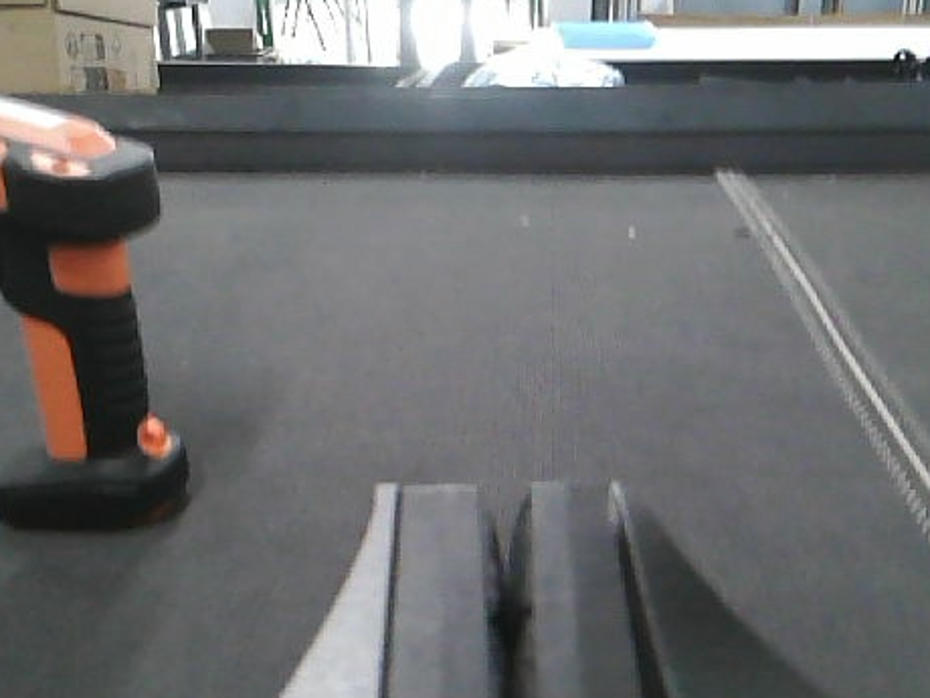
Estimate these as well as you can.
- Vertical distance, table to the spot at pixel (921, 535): 0 cm
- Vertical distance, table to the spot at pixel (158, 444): 3 cm
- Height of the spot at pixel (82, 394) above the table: 6 cm
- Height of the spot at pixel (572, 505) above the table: 18 cm
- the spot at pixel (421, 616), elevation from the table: 18 cm
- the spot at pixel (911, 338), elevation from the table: 0 cm
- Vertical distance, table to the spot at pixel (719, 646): 18 cm
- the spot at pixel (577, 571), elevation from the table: 18 cm
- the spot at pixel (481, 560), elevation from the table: 18 cm
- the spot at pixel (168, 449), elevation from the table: 3 cm
